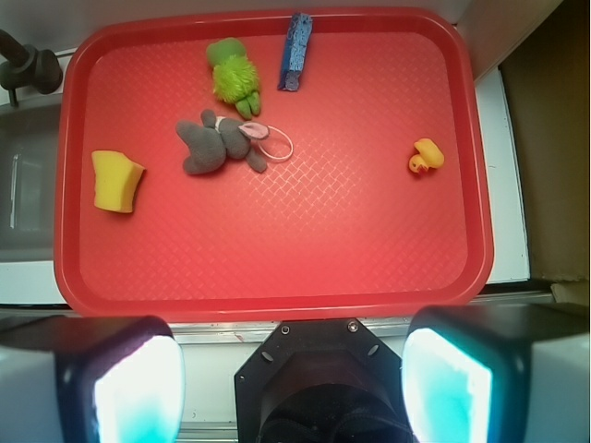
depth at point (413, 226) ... 30 cm.
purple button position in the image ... Purple button not found.
